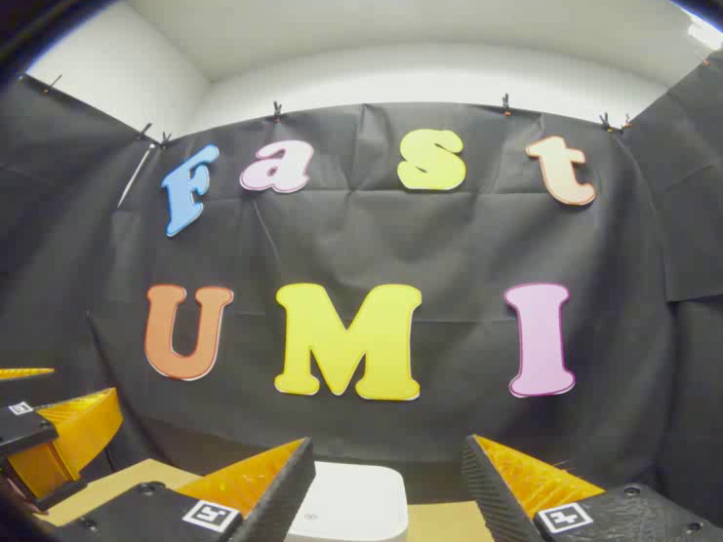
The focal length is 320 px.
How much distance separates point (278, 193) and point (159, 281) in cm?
42.9

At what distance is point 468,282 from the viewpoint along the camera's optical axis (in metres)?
0.677

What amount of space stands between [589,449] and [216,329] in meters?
0.985

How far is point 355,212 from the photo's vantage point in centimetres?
76.9

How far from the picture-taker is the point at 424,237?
72.3cm

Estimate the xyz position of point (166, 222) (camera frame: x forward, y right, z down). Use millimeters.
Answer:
(839, -591, -195)

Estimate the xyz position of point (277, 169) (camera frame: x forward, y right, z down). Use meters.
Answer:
(0.846, -0.236, -0.334)

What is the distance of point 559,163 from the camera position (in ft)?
2.360

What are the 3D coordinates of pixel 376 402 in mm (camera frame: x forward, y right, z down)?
(618, 29, 308)

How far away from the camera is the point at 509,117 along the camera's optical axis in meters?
0.816

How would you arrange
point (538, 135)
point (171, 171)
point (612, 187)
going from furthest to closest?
point (171, 171)
point (538, 135)
point (612, 187)

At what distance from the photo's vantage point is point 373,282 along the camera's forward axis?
703mm

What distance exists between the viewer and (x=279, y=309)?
0.709m

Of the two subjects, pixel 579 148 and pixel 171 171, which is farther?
pixel 171 171

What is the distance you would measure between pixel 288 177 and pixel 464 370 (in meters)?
0.705

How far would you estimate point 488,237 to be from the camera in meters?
0.702

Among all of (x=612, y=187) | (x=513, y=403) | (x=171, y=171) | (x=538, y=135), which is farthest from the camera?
(x=171, y=171)

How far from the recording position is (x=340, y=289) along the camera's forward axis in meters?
0.705

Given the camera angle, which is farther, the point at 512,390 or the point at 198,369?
the point at 198,369

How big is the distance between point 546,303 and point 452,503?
57.1cm

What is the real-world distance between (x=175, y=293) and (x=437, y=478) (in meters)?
0.829

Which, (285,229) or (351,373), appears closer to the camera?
(351,373)

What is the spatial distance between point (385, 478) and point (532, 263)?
1.957 ft
